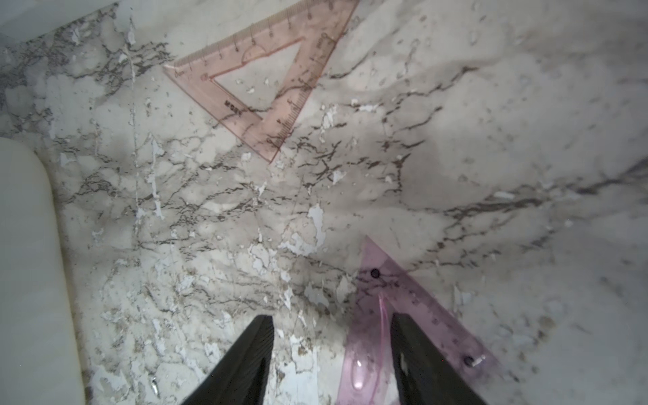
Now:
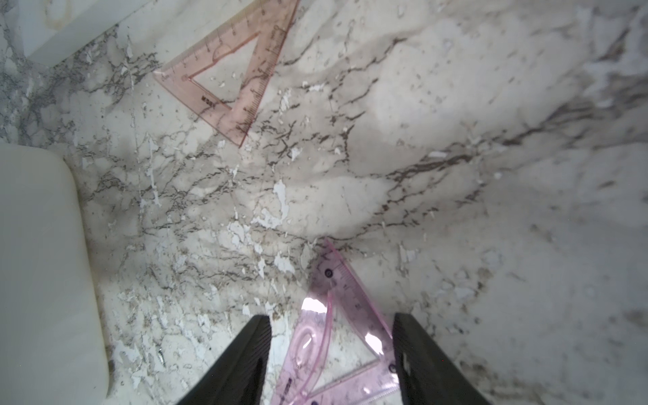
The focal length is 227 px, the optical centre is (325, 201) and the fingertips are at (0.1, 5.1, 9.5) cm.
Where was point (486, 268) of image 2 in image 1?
[548, 317]
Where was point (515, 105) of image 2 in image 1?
[593, 153]
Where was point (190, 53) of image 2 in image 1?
[214, 50]
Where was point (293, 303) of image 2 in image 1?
[324, 338]
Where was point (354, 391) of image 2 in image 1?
out of view
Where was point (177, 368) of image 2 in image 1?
[175, 400]
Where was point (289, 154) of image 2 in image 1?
[329, 176]
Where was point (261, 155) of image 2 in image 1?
[296, 174]
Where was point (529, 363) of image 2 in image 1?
out of view
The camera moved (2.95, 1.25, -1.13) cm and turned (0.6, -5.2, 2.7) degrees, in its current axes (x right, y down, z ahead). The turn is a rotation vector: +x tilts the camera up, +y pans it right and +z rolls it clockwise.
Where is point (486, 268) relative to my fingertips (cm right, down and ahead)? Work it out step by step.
Same point in image 1: (548, 317)
Lens distortion: small
With the camera's turn undone = (548, 317) rotated by (-0.6, 5.2, -2.7) degrees = (600, 320)
Shift in x = 600 − 486 = 114 px
Pixels from centre = 600 − 325 = 275 px
Depth = (focal length × move right − pixels from centre × move ahead) / shift = (227 × 2.95 − 275 × (-1.13)) / 114 = (669.65 − (-310.75)) / 114 = 980.4 / 114 = 8.6 cm
Right of the camera = (x − centre x) × depth / focal length = (486 − 325) × 8.6 / 227 = 6.1 cm
Down from the camera = (y − centre y) × depth / focal length = (268 − 201) × 8.6 / 227 = 2.5 cm
Offset = (right, down, depth) − fingertips = (6.1, 2.5, 8.6) − (0.1, 5.1, 9.5) = (6.0, -2.6, -0.9) cm
Would closing now pinch that exact spot? no
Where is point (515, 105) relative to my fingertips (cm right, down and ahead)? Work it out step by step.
Same point in image 1: (593, 153)
Lens distortion: small
With the camera's turn undone = (593, 153) rotated by (-0.6, 5.2, -2.7) degrees = (645, 135)
Shift in x = 645 − 515 = 130 px
Pixels from centre = 645 − 325 = 320 px
Depth = (focal length × move right − pixels from centre × move ahead) / shift = (227 × 2.95 − 320 × (-1.13)) / 130 = (669.65 − (-361.6)) / 130 = 1031.25 / 130 = 7.9 cm
Right of the camera ≈ 6.6 cm
Down from the camera ≈ -3.1 cm
Offset = (right, down, depth) − fingertips = (6.6, -3.1, 7.9) − (0.1, 5.1, 9.5) = (6.5, -8.2, -1.6) cm
Would closing now pinch that exact spot? no
